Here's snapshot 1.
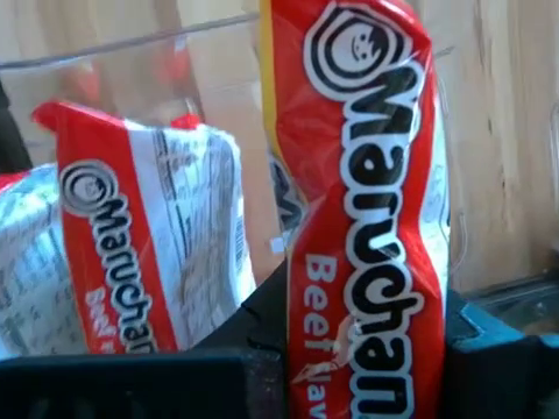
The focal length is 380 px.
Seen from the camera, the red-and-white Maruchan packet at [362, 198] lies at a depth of 6 cm.
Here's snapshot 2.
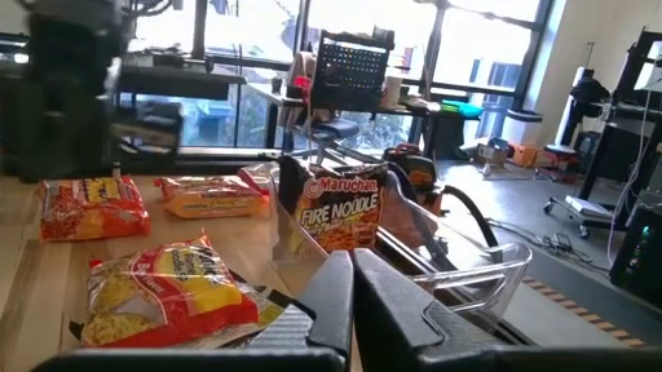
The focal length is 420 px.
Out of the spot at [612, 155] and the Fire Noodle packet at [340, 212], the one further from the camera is the spot at [612, 155].
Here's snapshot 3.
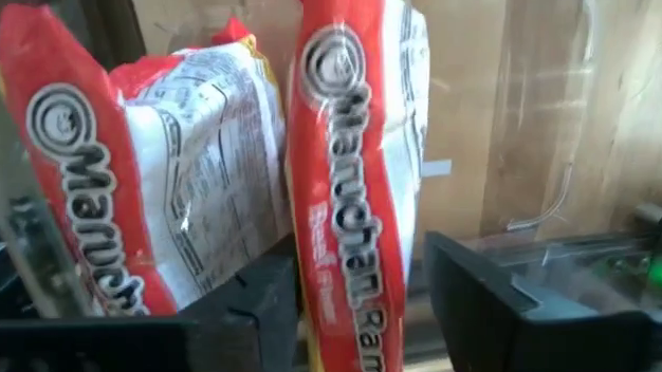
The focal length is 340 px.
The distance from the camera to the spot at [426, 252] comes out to 10 cm.
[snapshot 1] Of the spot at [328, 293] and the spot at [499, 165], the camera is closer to the spot at [328, 293].
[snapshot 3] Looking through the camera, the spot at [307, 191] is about 8 cm away.
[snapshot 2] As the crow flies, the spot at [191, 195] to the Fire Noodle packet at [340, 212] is 21 cm.
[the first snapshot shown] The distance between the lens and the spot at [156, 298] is 12 cm.
